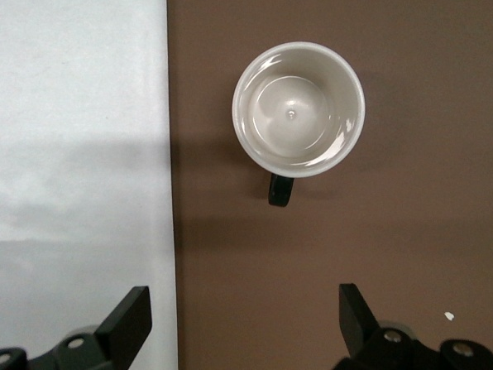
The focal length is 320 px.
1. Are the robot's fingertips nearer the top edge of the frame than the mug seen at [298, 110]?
nope
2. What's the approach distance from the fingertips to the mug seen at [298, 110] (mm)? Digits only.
157
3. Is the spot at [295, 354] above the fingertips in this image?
nope
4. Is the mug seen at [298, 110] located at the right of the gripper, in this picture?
yep
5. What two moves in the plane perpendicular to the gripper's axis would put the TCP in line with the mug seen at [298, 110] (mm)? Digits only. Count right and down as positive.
42, -102
